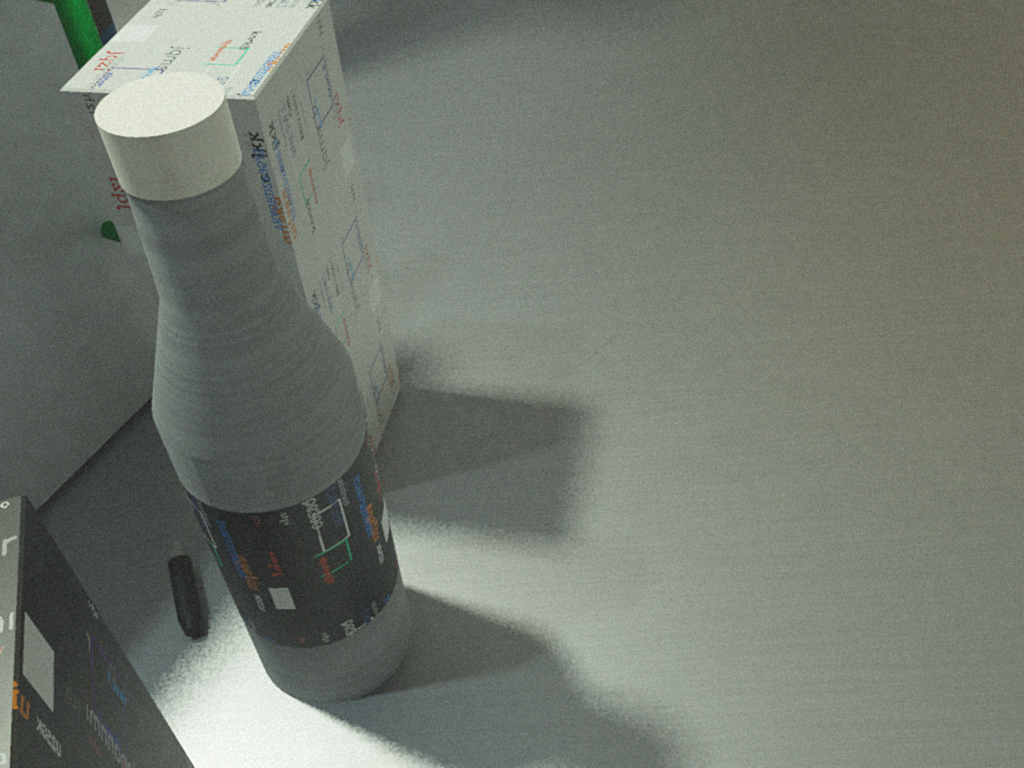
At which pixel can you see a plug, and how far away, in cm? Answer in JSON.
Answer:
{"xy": [184, 590], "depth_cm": 40.4}

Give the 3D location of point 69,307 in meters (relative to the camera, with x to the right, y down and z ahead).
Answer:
(-0.191, -0.033, 0.432)

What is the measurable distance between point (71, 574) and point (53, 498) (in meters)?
0.212

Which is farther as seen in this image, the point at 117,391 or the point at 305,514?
the point at 117,391

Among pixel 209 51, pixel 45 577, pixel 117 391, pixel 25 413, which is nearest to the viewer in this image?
pixel 45 577

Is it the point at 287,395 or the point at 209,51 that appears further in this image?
the point at 209,51

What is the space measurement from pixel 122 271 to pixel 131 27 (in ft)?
0.447

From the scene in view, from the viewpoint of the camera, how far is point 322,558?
31.7cm

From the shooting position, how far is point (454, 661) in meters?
0.385

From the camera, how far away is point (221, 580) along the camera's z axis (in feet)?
1.371

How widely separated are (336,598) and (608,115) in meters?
0.437

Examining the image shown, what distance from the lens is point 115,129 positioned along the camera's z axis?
22.7 centimetres

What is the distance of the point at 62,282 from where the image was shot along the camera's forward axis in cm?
42.5

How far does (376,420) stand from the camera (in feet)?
1.509

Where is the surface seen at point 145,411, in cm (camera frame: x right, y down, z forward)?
(-18.0, 1.4, 49.2)

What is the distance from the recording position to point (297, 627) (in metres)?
0.338

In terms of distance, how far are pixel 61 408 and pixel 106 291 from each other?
0.182 ft

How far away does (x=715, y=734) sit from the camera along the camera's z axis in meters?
0.358
